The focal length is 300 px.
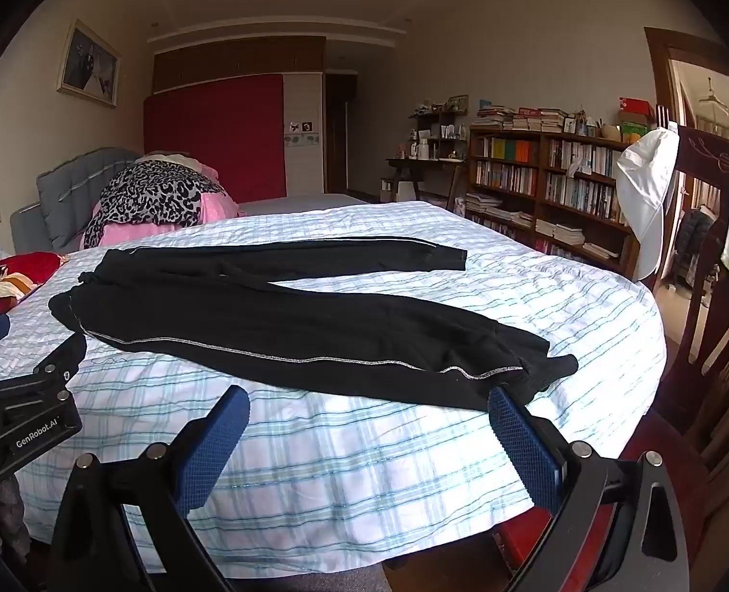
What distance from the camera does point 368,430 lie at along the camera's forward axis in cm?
19.6

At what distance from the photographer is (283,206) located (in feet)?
7.38

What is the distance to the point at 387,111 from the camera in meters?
3.89

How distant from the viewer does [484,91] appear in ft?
7.16

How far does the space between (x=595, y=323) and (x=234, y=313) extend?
446mm

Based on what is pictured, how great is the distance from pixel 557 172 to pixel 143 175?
2560 mm

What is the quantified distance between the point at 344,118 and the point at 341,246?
5.97m

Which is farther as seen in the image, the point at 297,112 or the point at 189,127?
the point at 297,112

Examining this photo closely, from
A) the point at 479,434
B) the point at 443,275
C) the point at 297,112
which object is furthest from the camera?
the point at 297,112

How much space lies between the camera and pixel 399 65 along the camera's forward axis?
3331 millimetres

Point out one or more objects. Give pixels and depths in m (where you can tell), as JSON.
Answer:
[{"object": "bookshelf", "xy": [553, 181], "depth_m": 1.730}, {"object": "wooden chair", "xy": [708, 278]}]

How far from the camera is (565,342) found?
0.27m

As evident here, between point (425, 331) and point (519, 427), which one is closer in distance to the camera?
point (519, 427)

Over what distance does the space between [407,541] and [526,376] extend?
0.15 metres

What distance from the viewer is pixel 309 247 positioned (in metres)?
0.56

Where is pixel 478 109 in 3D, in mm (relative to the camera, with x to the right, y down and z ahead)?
(1105, -1834, 2334)

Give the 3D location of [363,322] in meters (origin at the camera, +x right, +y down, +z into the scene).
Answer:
(-0.001, 0.027, 0.304)

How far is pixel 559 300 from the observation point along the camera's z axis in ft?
1.13
